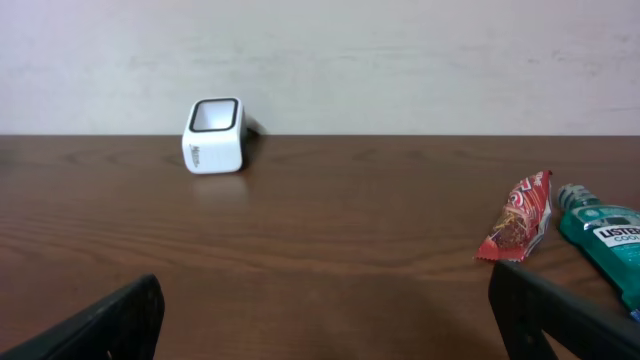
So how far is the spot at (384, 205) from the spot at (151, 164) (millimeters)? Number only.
395

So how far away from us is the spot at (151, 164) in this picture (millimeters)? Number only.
550

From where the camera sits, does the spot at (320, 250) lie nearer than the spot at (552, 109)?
yep

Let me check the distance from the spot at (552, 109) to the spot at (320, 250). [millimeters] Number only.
488

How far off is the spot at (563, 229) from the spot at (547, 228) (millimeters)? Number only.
18

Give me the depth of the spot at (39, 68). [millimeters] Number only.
620

